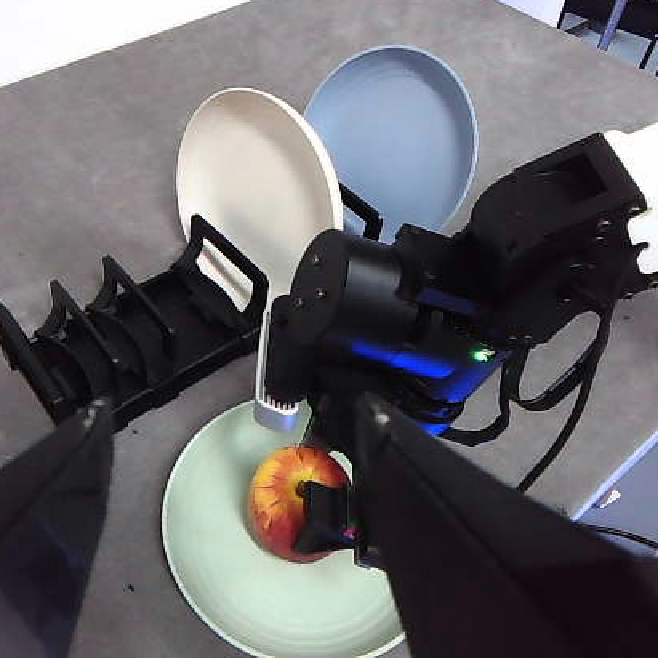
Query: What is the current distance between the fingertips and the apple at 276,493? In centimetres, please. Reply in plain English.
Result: The apple at 276,493 is located 37.7 centimetres from the end effector's fingertips.
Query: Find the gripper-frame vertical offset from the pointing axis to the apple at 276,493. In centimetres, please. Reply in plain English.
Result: The up/down move of the end effector in its own frame that lines it up with the apple at 276,493 is 23.3 centimetres down.
